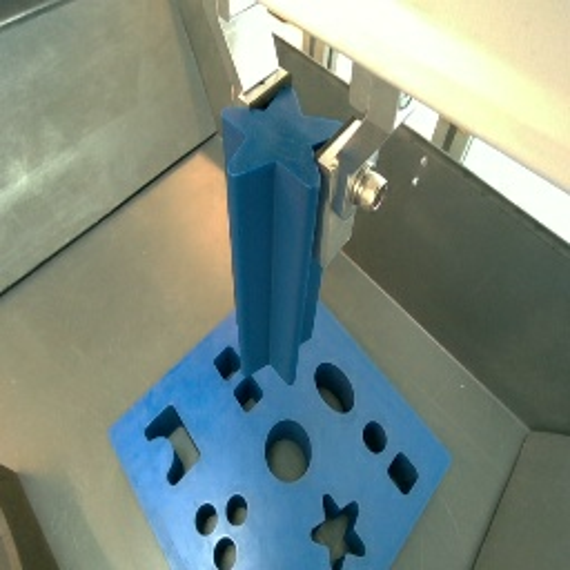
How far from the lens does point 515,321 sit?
350mm

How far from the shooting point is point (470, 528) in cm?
34.6

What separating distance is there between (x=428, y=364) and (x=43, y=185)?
50.7 cm

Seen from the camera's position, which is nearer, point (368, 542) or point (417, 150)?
point (368, 542)

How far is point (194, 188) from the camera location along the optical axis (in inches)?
21.18

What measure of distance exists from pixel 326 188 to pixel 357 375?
272 millimetres

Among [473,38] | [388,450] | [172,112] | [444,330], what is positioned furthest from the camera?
[172,112]

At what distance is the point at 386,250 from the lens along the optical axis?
0.438m

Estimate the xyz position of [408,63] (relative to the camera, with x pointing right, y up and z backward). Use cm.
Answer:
(2.7, 3.4, -7.1)

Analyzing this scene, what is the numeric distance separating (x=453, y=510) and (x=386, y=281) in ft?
0.688

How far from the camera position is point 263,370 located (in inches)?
14.09

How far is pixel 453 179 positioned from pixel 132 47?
0.412 metres

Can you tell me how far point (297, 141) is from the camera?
0.118m

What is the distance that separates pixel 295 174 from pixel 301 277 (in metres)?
0.031

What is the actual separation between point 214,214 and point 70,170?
0.193m

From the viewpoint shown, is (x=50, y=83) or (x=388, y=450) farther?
(x=50, y=83)

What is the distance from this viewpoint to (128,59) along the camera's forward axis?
1.488 feet

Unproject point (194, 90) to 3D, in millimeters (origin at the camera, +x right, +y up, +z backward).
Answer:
(-133, 232, -549)

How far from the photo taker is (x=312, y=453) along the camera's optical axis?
1.065ft

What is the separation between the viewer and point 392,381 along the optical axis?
41.1 cm

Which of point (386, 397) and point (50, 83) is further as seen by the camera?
point (50, 83)

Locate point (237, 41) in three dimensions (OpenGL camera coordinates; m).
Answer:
(-0.015, 0.064, -0.121)

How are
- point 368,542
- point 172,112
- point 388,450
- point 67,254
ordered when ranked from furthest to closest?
point 172,112, point 67,254, point 388,450, point 368,542
